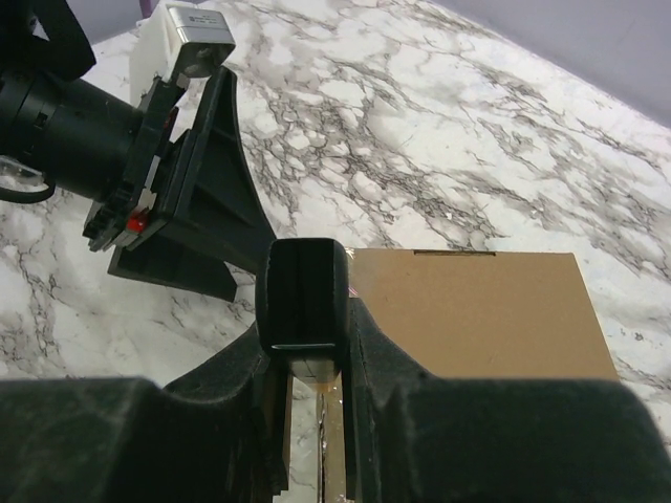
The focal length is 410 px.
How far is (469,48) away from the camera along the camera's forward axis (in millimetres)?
543

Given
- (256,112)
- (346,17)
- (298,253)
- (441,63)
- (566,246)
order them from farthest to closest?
1. (346,17)
2. (441,63)
3. (256,112)
4. (566,246)
5. (298,253)

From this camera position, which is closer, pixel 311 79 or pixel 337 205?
pixel 337 205

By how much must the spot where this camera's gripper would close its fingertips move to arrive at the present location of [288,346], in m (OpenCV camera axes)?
(-0.004, -0.001, -0.064)

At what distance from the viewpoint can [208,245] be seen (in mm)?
210

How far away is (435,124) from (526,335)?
0.28 m

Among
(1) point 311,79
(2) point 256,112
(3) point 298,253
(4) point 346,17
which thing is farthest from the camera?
(4) point 346,17

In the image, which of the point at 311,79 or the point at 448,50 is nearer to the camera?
the point at 311,79

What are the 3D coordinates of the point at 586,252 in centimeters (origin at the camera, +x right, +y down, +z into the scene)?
(23.0, -0.2, 37.8)

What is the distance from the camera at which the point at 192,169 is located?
0.650 ft

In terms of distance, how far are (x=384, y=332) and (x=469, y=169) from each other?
9.45 inches

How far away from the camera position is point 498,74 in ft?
1.70

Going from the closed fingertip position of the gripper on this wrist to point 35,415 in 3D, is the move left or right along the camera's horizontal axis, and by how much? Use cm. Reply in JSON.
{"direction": "left", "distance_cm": 1.9}

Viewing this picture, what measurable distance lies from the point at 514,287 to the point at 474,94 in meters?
0.31

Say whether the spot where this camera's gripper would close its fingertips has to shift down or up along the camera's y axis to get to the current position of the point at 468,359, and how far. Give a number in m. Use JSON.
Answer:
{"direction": "down", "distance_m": 0.045}

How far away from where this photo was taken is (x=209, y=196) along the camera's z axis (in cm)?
21.1

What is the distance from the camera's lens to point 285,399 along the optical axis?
0.09m

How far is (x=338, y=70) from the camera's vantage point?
499 mm

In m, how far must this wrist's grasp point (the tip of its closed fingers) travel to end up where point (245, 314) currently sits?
0.19

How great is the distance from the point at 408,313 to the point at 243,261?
0.11 metres

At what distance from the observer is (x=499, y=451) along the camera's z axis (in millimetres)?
30

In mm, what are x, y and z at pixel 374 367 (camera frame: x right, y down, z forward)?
(7, 23, 82)

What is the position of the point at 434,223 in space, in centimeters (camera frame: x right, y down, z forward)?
(8.9, -2.9, 38.4)

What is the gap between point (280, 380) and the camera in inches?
3.57

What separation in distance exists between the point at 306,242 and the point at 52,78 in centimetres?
18.4

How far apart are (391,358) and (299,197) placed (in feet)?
1.04

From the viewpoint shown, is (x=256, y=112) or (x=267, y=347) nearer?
(x=267, y=347)
